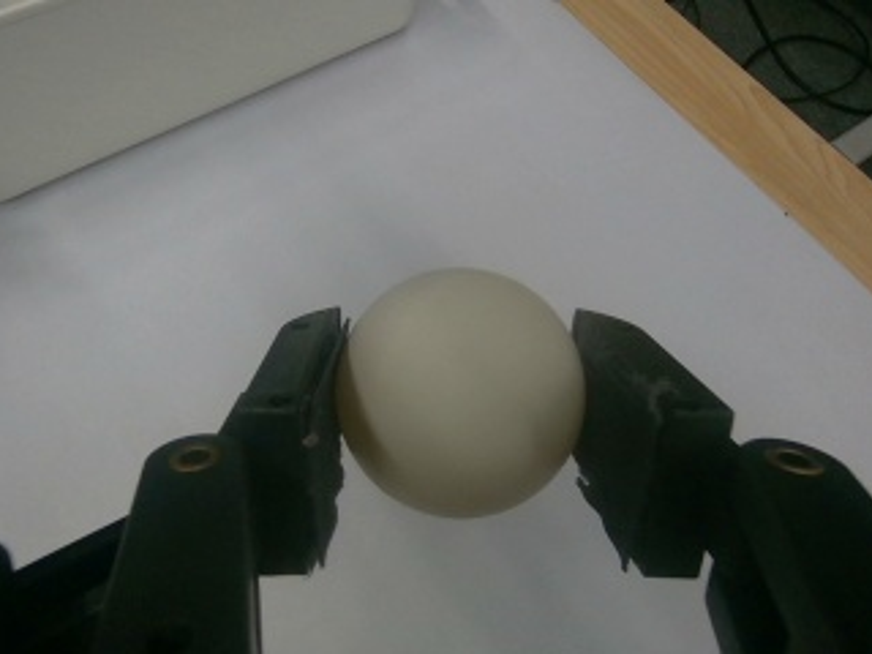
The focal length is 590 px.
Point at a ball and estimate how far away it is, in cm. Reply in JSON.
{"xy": [459, 391], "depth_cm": 8.4}
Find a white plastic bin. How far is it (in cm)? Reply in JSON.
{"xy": [14, 88], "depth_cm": 23.4}
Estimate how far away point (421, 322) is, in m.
0.089
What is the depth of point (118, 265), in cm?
27.9
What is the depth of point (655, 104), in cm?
36.1
